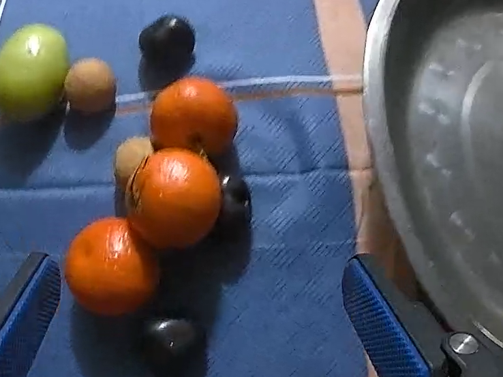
With fingers that open to 0.5 inches, is the small brown fruit seen at column 91, row 82 narrow enough for the gripper to close around it?
Answer: no
To be centred horizontally in the shot, must the small brown fruit seen at column 91, row 82 move to the right or to the left?
Answer: right
